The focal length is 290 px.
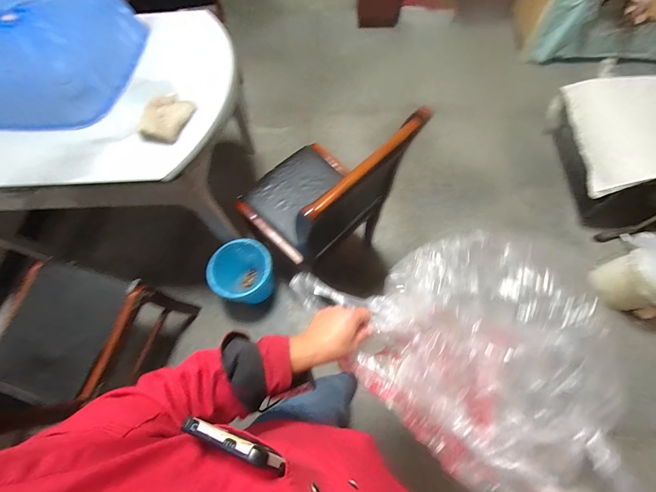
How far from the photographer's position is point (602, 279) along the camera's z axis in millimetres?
1396

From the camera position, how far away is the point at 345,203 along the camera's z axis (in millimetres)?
1012

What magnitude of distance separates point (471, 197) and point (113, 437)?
2009mm

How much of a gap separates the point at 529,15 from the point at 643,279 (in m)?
1.837

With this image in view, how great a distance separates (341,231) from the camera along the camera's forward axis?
3.523 ft

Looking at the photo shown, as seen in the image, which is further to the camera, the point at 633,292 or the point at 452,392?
the point at 633,292

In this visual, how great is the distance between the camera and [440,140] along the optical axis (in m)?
1.957

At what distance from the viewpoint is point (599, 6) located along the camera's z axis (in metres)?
1.801

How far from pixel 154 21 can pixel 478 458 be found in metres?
1.666

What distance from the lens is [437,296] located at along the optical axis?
42.5cm

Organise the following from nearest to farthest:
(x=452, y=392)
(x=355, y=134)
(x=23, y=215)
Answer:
(x=452, y=392) → (x=23, y=215) → (x=355, y=134)

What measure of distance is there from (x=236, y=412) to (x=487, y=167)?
6.444 ft

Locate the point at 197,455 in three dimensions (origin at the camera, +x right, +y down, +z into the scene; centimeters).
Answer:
(-10.7, 17.2, 24.1)

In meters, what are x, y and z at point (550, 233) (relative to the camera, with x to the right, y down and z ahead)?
(1.273, -0.071, 1.690)

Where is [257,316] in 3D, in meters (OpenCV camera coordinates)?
(-0.379, 0.384, 1.595)

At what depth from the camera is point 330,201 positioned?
2.266 feet

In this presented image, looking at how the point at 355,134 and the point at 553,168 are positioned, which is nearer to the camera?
the point at 553,168

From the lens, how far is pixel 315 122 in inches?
83.30

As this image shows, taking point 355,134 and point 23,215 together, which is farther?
point 355,134

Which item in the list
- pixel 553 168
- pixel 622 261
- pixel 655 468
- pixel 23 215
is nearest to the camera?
pixel 655 468

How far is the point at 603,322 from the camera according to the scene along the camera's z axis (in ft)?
4.641

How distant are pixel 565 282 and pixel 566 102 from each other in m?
0.968

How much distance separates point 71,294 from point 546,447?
1.746 metres
